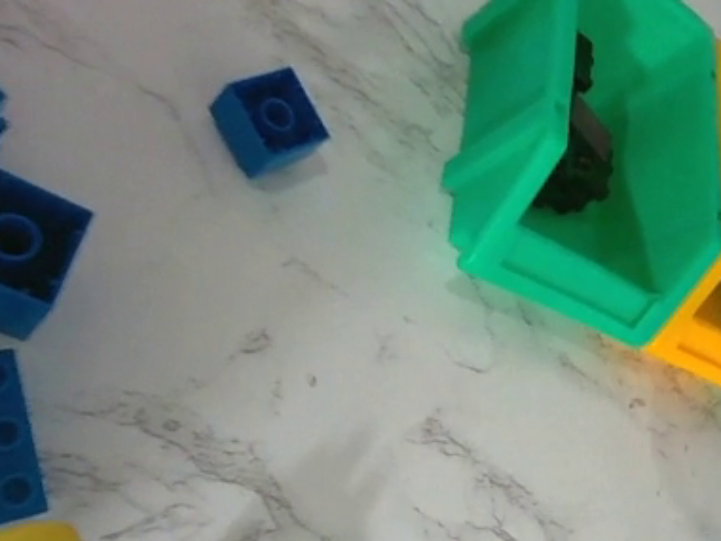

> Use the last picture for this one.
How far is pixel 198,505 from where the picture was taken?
About 25.4cm.
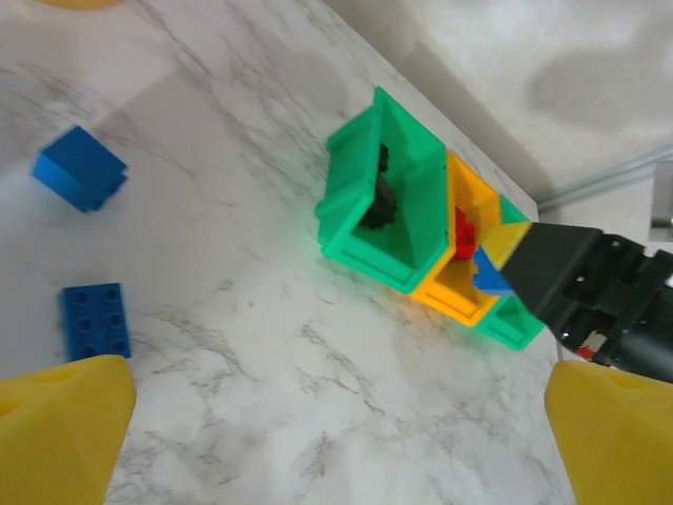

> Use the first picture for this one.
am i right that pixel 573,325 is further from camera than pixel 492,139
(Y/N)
Y
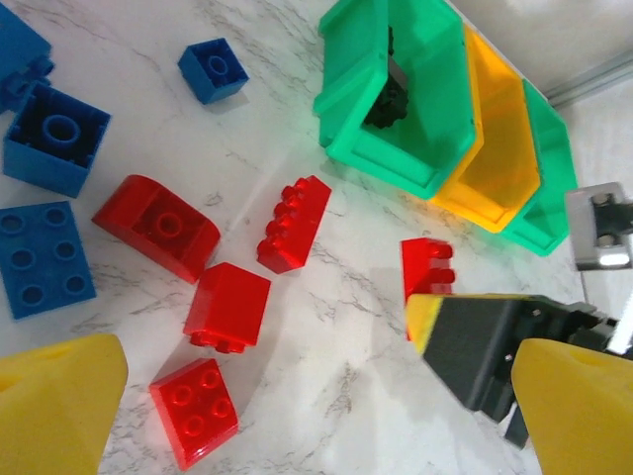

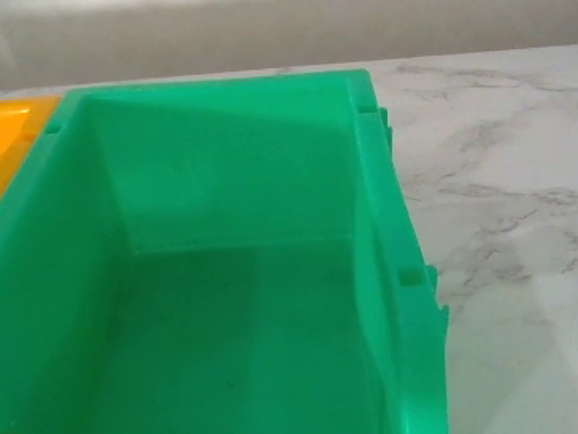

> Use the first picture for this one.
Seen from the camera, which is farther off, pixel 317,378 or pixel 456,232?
That's pixel 456,232.
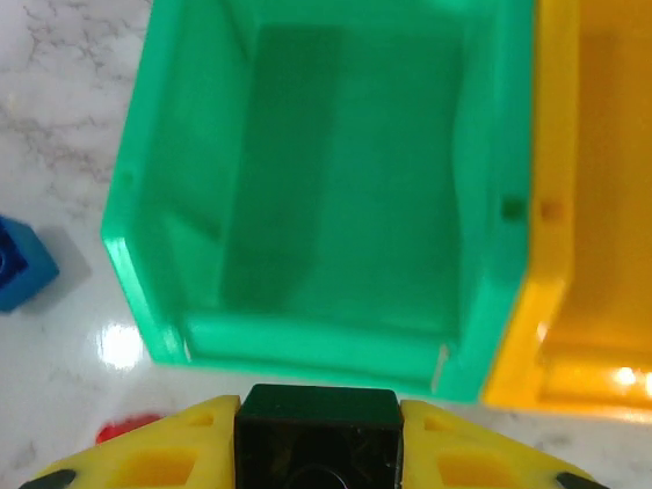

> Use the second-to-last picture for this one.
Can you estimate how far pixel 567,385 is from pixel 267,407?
Just about 10.5cm.
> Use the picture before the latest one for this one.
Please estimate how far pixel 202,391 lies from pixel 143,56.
Close to 32.4cm.
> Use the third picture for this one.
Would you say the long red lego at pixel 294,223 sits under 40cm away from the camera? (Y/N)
Y
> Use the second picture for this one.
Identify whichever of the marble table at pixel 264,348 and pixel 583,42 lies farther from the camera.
That would be pixel 583,42.
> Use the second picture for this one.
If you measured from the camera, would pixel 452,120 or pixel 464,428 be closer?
Pixel 464,428, by the look of it.
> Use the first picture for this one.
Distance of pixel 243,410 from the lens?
That's 27.3cm.
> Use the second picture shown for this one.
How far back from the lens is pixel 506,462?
Estimated at 52.0cm.
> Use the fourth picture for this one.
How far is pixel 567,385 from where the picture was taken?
Pixel 567,385 sits about 21.0cm away.
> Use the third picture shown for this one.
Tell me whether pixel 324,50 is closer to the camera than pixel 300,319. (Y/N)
N
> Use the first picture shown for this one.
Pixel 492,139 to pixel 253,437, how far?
About 16.3cm, straight-line.
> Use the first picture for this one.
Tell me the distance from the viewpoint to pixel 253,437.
Roughly 27.2cm from the viewpoint.
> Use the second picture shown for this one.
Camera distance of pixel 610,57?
The depth is 59.4cm.
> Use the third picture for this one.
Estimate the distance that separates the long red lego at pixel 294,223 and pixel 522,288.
Roughly 37.9cm in a straight line.
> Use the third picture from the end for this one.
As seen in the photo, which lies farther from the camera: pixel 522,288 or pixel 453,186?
Pixel 522,288 is further away.
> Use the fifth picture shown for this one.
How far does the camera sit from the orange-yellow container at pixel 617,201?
I'd say 19.4cm.
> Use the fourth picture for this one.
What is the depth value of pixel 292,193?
The depth is 26.7cm.
